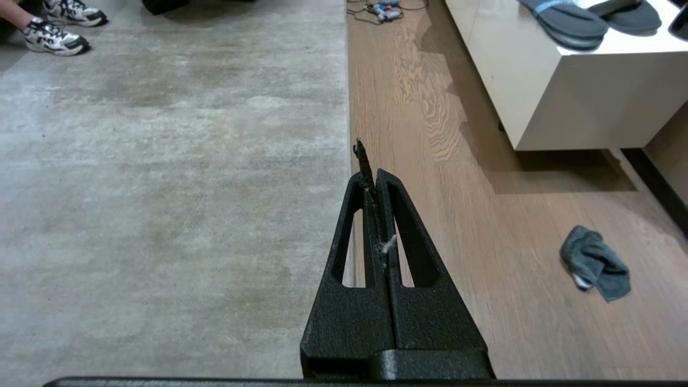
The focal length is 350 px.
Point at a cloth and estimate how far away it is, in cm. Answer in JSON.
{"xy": [598, 269], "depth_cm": 85.4}
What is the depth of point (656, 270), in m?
0.879
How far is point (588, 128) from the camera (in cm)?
93.3
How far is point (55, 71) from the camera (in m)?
1.471
